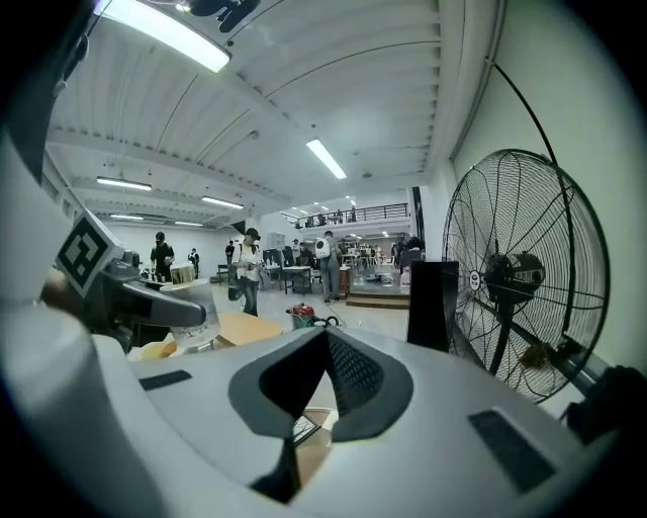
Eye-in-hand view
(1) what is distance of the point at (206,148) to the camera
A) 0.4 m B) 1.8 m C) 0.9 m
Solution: B
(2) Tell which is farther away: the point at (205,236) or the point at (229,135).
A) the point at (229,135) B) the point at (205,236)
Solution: B
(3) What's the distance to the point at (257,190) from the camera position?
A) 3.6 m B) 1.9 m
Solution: A
